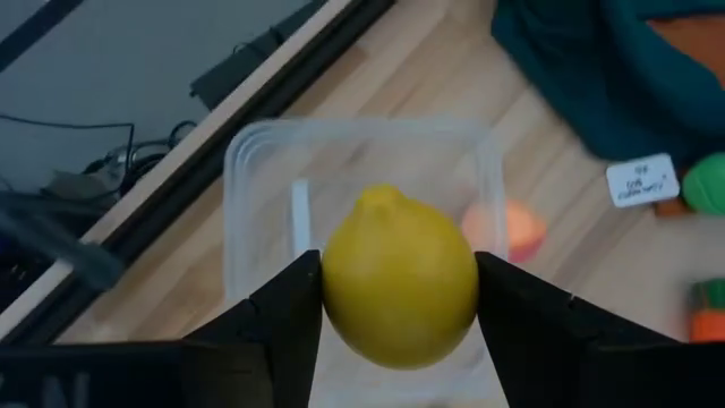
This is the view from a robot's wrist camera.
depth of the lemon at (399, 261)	0.083 m
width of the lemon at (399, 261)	0.041 m
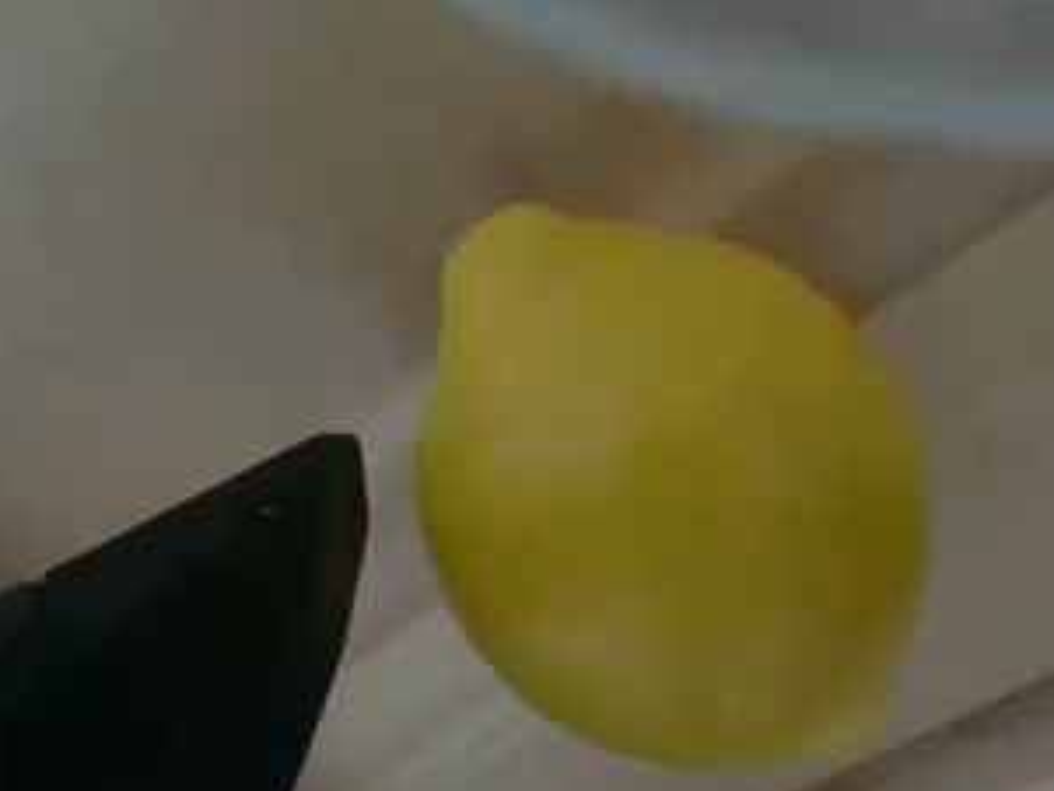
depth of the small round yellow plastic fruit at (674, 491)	0.101 m
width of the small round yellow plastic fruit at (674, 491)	0.050 m
